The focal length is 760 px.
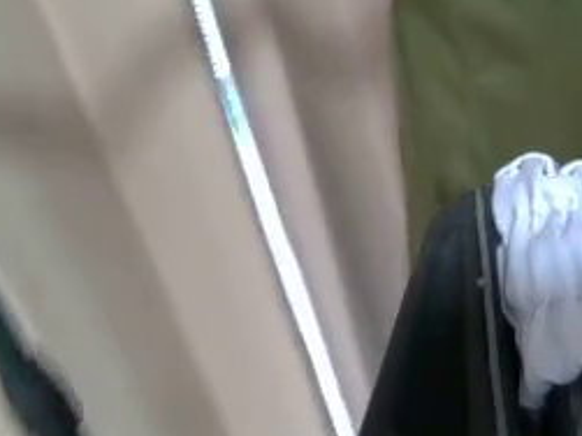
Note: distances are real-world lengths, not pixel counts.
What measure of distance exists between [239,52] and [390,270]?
24.8 cm

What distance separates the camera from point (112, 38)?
1.906 feet

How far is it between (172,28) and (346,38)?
12.9 cm

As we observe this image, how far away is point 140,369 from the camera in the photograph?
0.74 metres

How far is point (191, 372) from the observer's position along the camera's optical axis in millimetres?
765

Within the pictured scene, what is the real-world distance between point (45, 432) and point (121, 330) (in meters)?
0.28

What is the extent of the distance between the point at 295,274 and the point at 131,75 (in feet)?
0.72

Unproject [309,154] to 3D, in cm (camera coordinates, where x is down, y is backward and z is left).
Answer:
(-5.3, -62.9, -1.8)

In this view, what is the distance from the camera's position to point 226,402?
2.588 feet

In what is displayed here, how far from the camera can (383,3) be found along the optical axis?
59.8 centimetres

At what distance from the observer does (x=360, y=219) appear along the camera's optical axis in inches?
26.55

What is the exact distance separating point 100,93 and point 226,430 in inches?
15.06

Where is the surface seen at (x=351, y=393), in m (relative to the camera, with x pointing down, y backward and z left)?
(0.176, -0.760, -0.062)

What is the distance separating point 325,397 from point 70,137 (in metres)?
0.35

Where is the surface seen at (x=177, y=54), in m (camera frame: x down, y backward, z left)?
(-0.120, -0.586, 0.079)

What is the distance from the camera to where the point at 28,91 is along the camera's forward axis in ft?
1.94

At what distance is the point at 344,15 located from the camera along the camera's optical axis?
1.952 feet

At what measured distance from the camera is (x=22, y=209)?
2.051 ft
